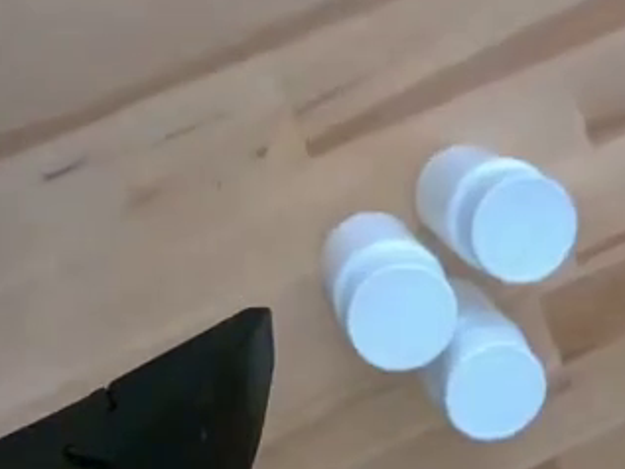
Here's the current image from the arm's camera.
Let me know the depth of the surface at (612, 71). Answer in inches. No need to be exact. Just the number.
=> 10
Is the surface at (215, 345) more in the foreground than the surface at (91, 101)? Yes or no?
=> yes
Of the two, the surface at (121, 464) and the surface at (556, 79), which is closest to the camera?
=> surface at (121, 464)
